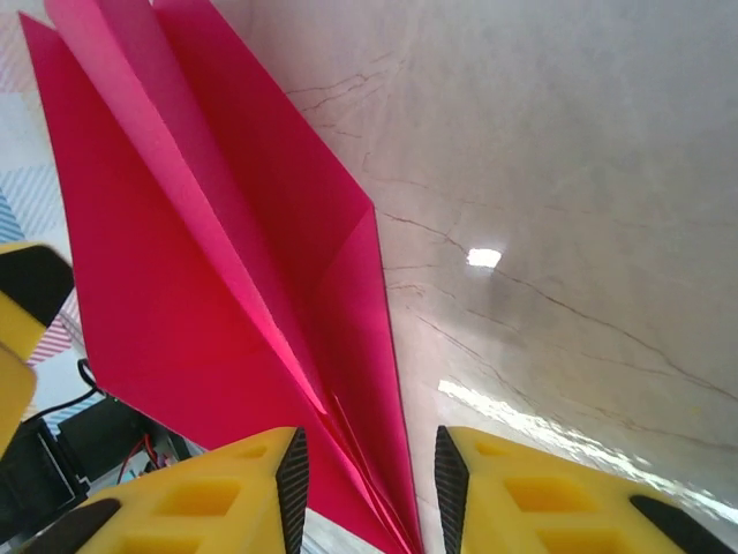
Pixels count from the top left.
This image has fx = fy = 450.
Of the spot at [209, 38] and the spot at [132, 456], the one nearer the lens is the spot at [209, 38].
distance from the spot at [416, 423] to the spot at [209, 38] is roughly 11.7 centimetres
Going straight from the spot at [458, 529] to the spot at [685, 376] covers 4.4 centimetres.
The spot at [416, 423] sits 12.9 centimetres from the camera.
Between the spot at [522, 434] and the spot at [685, 376], the lens is nearest to the spot at [685, 376].
The spot at [458, 529] lies at roughly 7.5 centimetres from the camera.
From where the picture was taken, the spot at [700, 502] is about 7.8 centimetres away.
